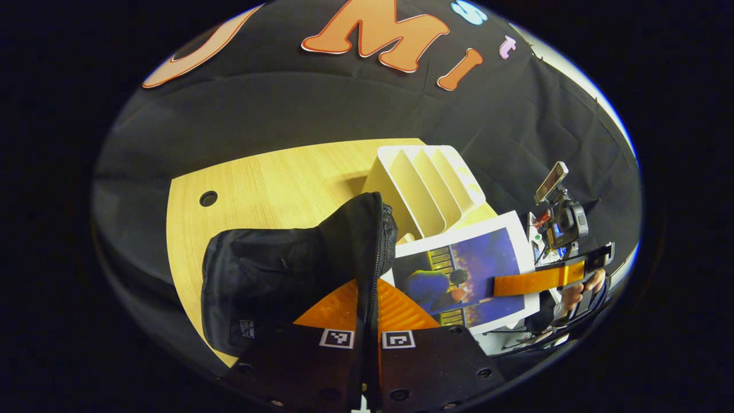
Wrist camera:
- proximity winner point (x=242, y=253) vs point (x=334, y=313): point (x=334, y=313)
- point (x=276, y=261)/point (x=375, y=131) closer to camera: point (x=276, y=261)
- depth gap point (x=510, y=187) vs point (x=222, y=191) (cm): 57.9
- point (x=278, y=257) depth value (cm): 31.3
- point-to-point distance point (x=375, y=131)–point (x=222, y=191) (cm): 61.0
